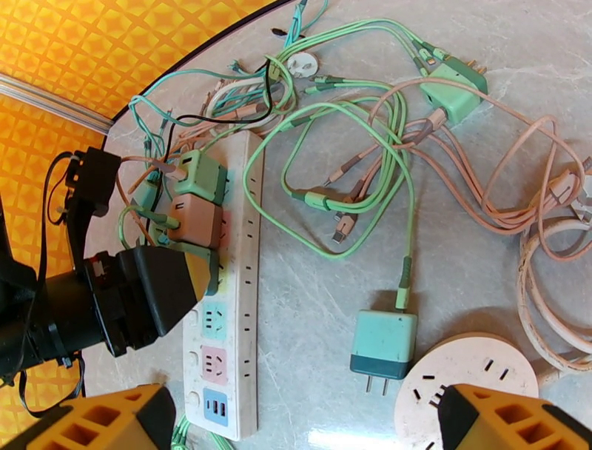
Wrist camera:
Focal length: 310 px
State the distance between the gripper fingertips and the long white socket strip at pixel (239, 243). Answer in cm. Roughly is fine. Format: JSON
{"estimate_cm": 20}
